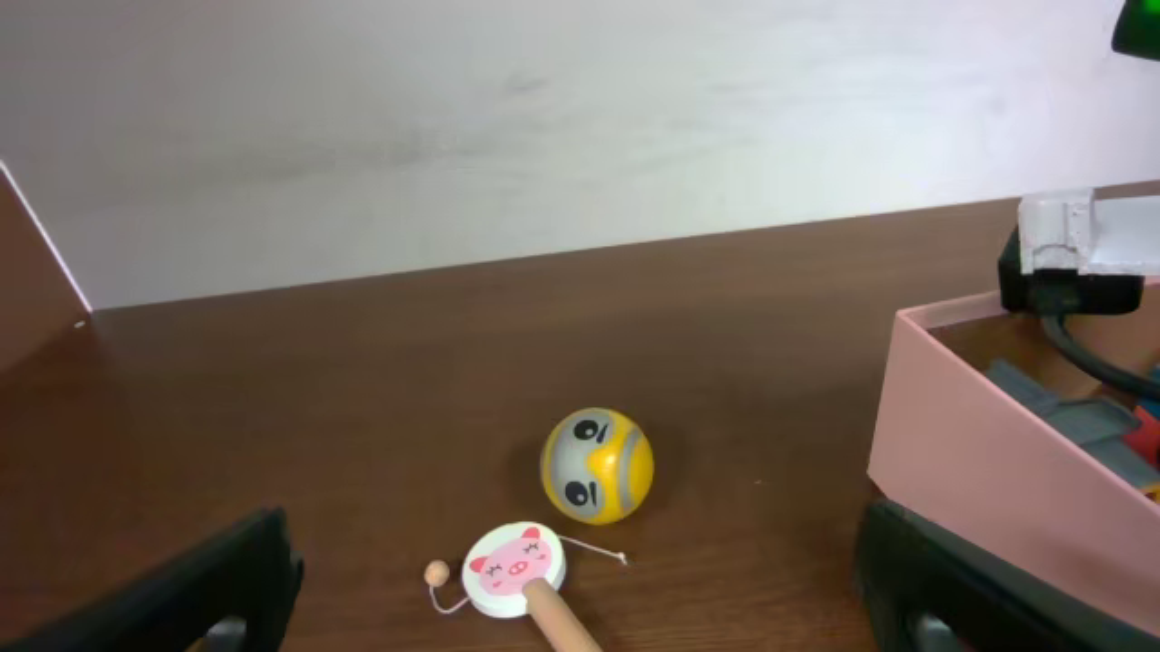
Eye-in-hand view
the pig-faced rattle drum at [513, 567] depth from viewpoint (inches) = 11
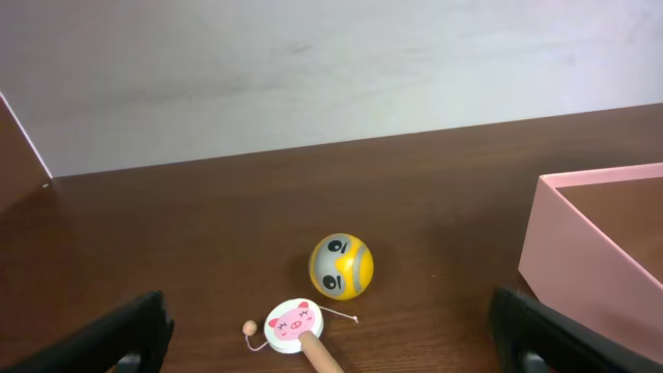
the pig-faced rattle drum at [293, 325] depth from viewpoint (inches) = 11
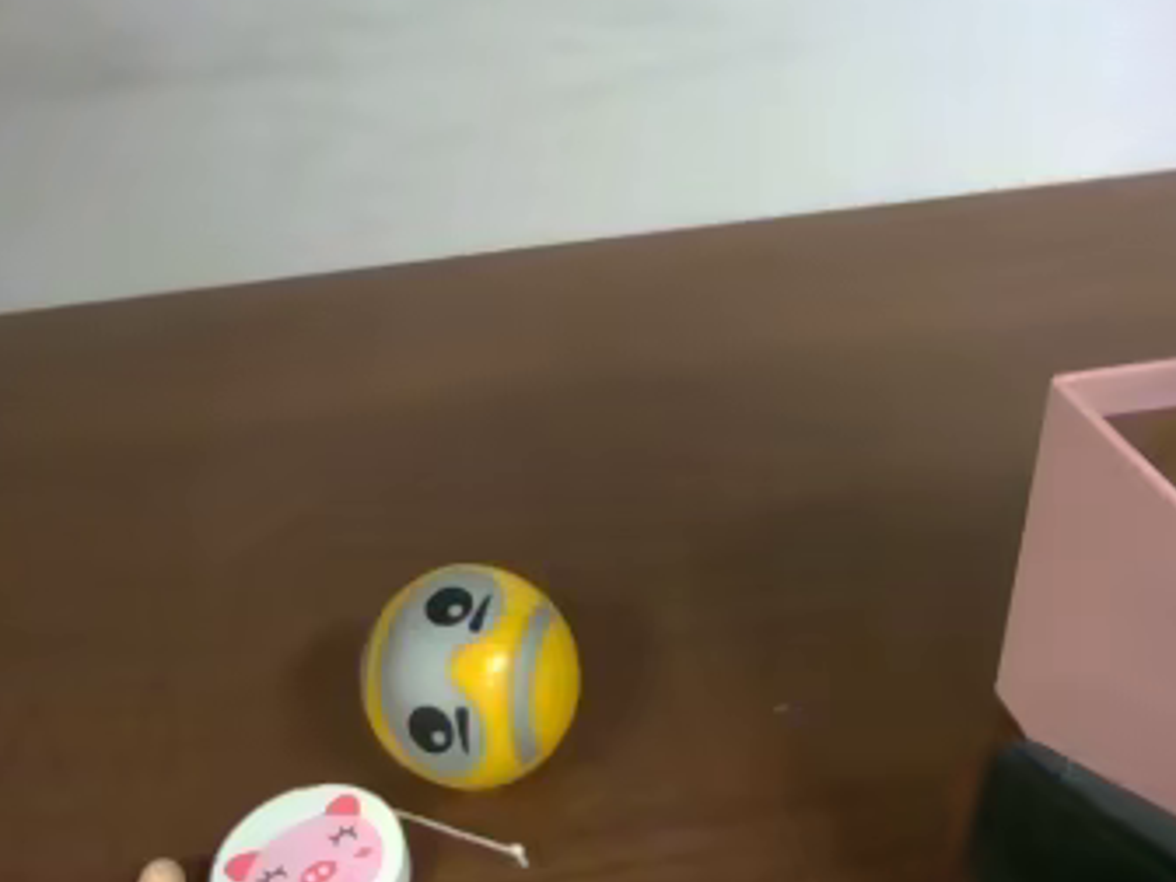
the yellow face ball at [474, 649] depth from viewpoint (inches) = 11
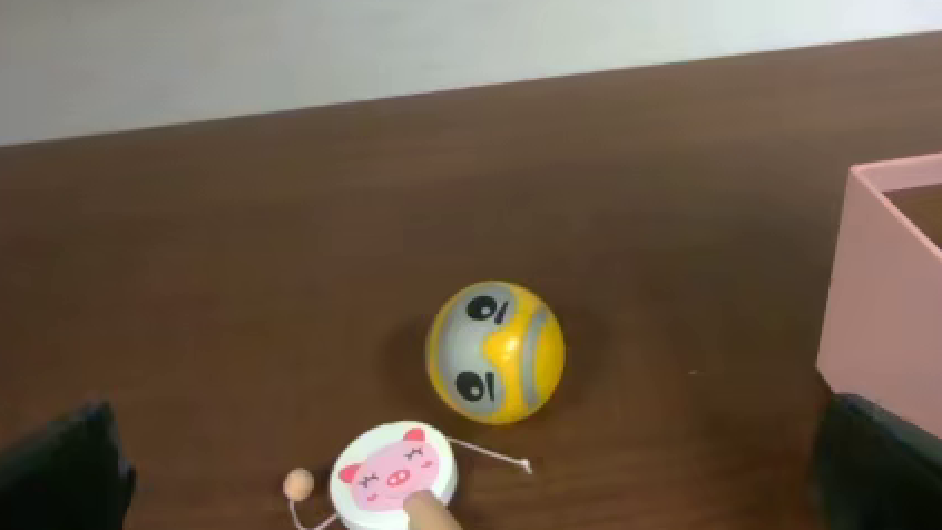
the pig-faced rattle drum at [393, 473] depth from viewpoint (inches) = 11
